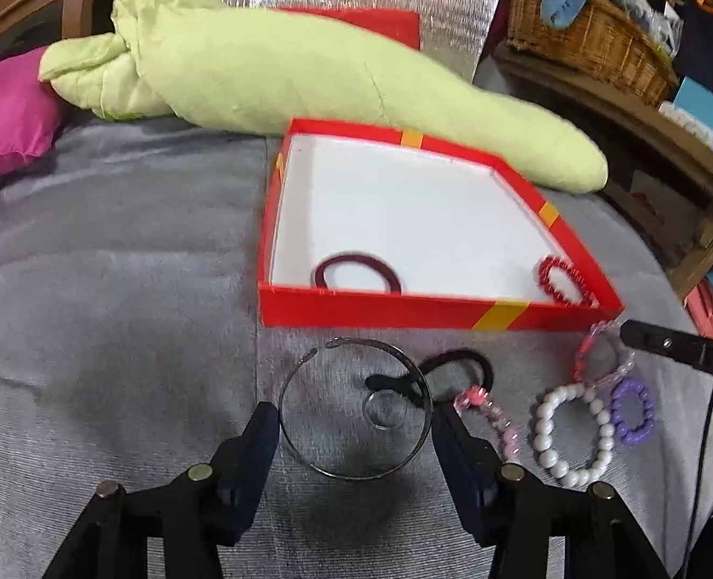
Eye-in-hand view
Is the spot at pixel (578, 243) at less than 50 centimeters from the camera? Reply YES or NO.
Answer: YES
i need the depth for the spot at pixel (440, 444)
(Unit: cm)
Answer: It's 10.4 centimeters away.
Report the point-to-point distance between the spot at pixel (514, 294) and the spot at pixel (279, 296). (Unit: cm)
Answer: Around 16.3 centimeters, point to point.
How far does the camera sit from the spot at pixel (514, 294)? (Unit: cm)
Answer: 21.7 centimeters or so.
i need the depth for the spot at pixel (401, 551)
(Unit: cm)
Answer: It's roughly 9.9 centimeters from the lens.
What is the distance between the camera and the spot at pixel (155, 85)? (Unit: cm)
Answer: The camera is 26.4 centimeters from the spot at pixel (155, 85).
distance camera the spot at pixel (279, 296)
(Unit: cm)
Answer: 15.2 centimeters from the camera.
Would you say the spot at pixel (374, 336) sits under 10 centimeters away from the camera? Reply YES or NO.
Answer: NO
